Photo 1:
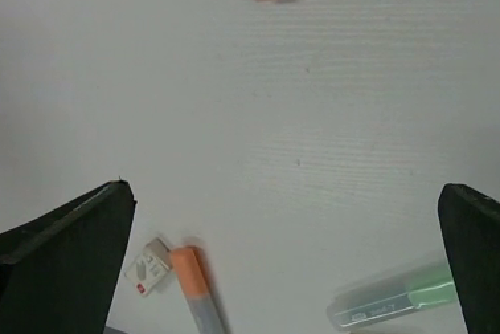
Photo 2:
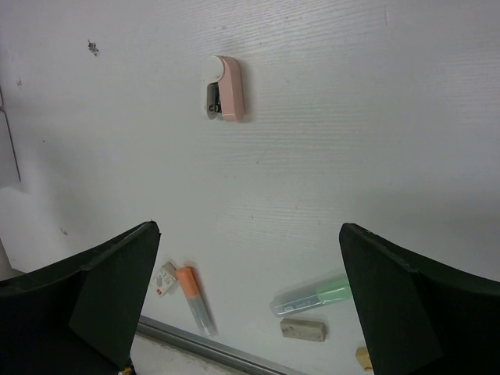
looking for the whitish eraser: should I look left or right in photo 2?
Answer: left
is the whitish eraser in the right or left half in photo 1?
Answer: left
